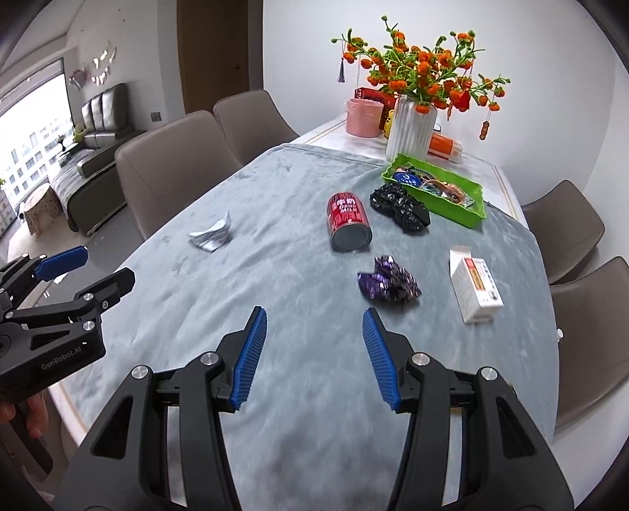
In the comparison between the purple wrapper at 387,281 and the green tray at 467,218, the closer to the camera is the purple wrapper.
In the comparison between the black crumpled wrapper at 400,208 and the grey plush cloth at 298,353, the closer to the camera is the grey plush cloth.
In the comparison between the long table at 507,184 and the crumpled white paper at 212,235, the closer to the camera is the crumpled white paper.
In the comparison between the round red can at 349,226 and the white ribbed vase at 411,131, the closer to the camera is the round red can.
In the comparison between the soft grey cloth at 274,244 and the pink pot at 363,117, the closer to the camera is the soft grey cloth.
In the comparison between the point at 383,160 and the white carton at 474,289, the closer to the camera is the white carton at 474,289.
